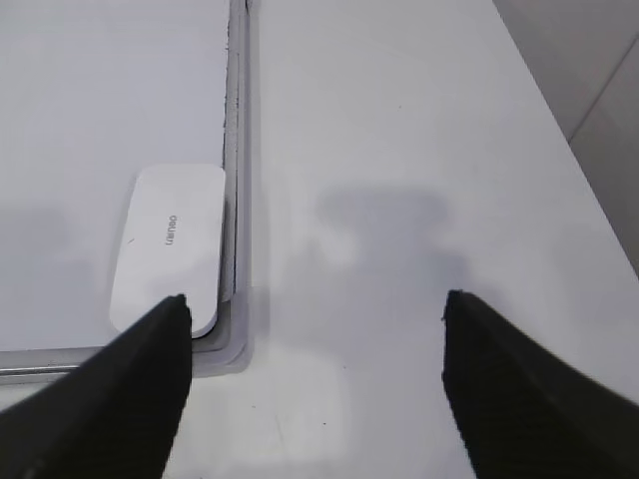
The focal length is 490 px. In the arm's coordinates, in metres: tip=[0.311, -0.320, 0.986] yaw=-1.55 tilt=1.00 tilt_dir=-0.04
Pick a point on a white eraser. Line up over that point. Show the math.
White eraser: at (170, 254)
Going straight down, the gripper lands at: (281, 447)
Error right in the picture: about -0.072 m
Error up in the picture: about 0.104 m
Picture right, in the arm's axes = (cos(yaw), sin(yaw)) = (cos(-1.55), sin(-1.55)) = (0.021, -1.000)
Picture up, in the arm's axes = (-sin(yaw), cos(yaw)) = (1.000, 0.021)
Move = error right * picture right + error up * picture up = -0.072 * (0.021, -1.000) + 0.104 * (1.000, 0.021) = (0.102, 0.074) m
Goal = tip + move = (0.311, -0.320) + (0.102, 0.074) = (0.413, -0.246) m
Distance to move = sqrt(0.102^2 + 0.074^2) = 0.126 m
Lined up before the move (within 0.02 m)? 0.126 >= 0.02, so no
